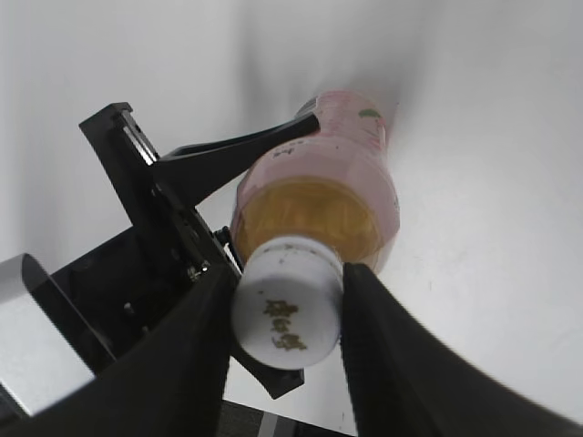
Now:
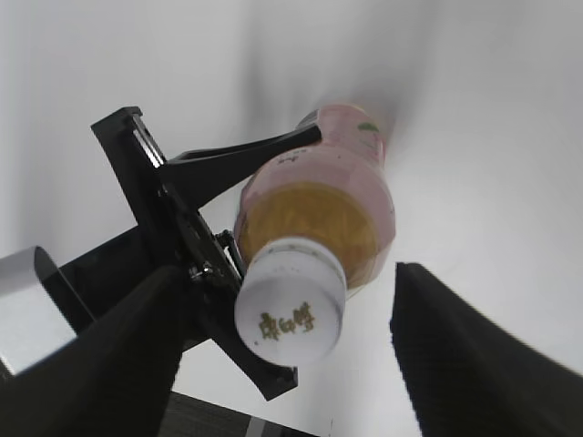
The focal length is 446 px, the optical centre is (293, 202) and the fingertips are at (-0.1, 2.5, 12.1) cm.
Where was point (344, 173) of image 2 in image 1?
[343, 164]
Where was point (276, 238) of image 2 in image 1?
[272, 236]
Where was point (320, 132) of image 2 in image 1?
[317, 121]
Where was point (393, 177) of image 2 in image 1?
[398, 162]
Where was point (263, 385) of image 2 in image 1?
[268, 386]
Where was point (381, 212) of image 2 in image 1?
[383, 204]
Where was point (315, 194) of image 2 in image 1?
[313, 188]
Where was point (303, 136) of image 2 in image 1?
[300, 126]
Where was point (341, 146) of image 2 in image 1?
[339, 135]
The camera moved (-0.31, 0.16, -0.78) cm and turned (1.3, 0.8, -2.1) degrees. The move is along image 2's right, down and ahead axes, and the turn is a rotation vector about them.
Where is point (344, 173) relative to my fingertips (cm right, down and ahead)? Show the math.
Same point in image 1: (343, 164)
Lens distortion: small
Corrected for the turn = (343, 164) rotated by (-1.3, -0.8, 2.1) degrees = (338, 176)
Shift in x = 338 - 344 = -6 px, too small to triangulate
Depth: about 16.2 cm
Right of the camera = (x - centre x) * depth / focal length = (344 - 293) * 16.2 / 446 = 1.9 cm
Down from the camera = (y - centre y) * depth / focal length = (173 - 202) * 16.2 / 446 = -1.1 cm
Offset = (right, down, depth) - fingertips = (1.9, -1.1, 16.2) - (-0.1, 2.5, 12.1) = (2.0, -3.6, 4.1) cm
Between the fingers? no
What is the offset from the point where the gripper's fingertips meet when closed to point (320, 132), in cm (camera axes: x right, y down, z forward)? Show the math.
Same point in image 1: (317, 121)
Lens distortion: small
Corrected for the turn = (317, 121) rotated by (-1.3, -0.8, 2.1) degrees = (313, 132)
Shift in x = 313 - 320 = -7 px, too small to triangulate
Depth: about 20.4 cm
Right of the camera = (x - centre x) * depth / focal length = (320 - 293) * 20.4 / 446 = 1.2 cm
Down from the camera = (y - centre y) * depth / focal length = (132 - 202) * 20.4 / 446 = -3.2 cm
Offset = (right, down, depth) - fingertips = (1.2, -3.2, 20.4) - (-0.1, 2.5, 12.1) = (1.3, -5.7, 8.3) cm
Between the fingers? no
